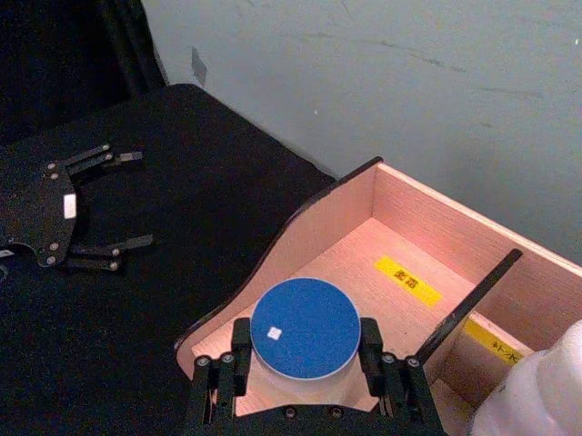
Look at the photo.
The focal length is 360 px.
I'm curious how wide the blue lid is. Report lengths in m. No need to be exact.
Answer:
Around 0.05m across.
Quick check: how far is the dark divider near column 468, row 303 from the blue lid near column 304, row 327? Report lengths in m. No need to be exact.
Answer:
Approximately 0.09m.
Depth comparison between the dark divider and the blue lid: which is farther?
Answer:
The farther one is the dark divider.
